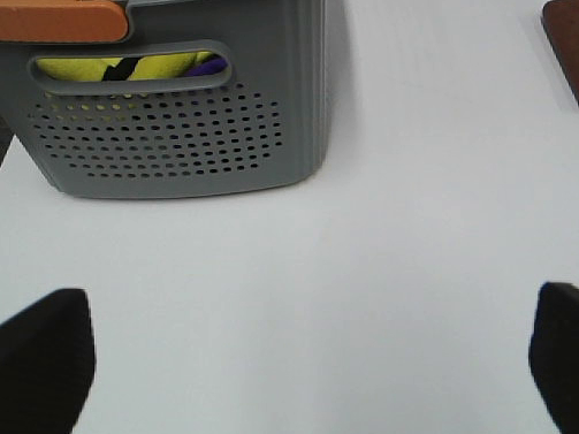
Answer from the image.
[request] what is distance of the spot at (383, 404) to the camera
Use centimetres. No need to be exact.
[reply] It's 34 cm away.
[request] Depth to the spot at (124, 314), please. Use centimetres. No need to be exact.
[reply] About 39 cm from the camera.
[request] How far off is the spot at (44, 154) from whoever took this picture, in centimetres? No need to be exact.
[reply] Depth: 40 cm.
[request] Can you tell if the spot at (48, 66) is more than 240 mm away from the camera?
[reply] Yes.
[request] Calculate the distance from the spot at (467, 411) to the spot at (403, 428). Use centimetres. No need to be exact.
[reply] I get 4 cm.
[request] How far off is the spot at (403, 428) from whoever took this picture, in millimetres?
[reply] Roughly 335 mm from the viewpoint.
